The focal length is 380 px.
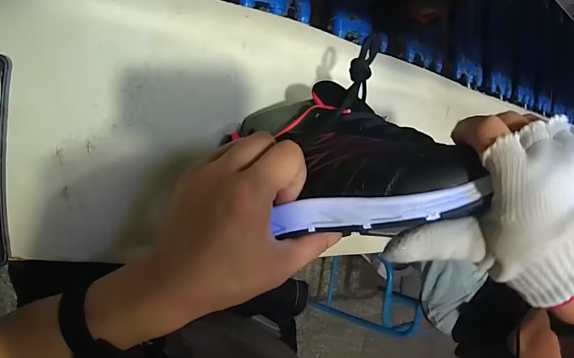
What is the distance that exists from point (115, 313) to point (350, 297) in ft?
4.989

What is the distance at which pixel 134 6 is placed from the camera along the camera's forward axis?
0.935ft

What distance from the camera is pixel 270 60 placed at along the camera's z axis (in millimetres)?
362

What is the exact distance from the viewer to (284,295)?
1.616ft

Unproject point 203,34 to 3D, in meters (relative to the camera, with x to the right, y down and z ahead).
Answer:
(-0.077, -0.127, 0.322)

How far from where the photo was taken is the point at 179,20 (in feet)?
1.012

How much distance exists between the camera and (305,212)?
0.246 meters

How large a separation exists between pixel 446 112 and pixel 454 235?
1.236 feet

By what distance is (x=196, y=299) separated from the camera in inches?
8.59

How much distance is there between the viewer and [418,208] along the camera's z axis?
0.660 ft

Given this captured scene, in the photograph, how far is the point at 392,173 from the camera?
21.7 centimetres

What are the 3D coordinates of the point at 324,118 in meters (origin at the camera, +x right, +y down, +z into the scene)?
(0.027, -0.044, 0.278)

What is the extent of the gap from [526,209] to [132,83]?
300 millimetres

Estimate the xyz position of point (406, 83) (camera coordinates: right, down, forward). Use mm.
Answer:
(153, -121, 464)

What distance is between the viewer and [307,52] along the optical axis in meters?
0.383
